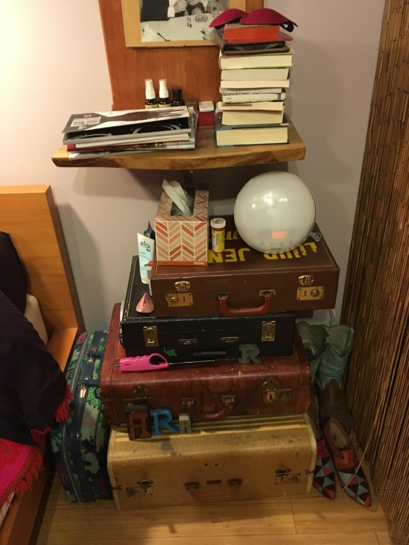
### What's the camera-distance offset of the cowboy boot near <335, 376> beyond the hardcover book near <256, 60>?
0.56 metres

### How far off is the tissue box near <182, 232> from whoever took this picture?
1.49 metres

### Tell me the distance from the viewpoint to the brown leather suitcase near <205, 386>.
1.64 metres

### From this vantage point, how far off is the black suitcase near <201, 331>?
1.60 metres

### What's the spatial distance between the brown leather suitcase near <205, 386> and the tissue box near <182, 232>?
0.39 metres

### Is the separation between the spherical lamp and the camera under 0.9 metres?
nope

